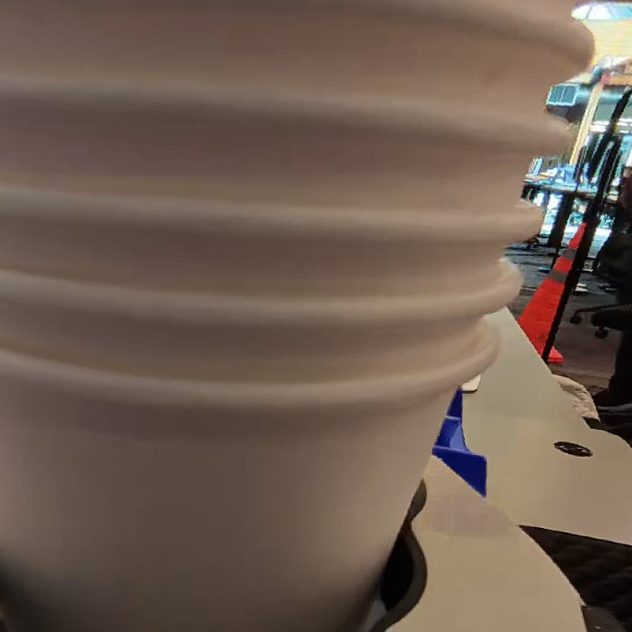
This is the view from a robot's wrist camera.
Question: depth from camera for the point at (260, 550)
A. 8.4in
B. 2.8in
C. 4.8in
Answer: B

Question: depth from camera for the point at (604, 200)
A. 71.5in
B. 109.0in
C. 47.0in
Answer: B

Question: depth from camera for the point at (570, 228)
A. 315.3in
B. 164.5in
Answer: B

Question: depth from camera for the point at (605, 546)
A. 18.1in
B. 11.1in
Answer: A

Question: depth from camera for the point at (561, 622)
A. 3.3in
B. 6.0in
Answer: A

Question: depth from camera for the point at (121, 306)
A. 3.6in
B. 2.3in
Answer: B

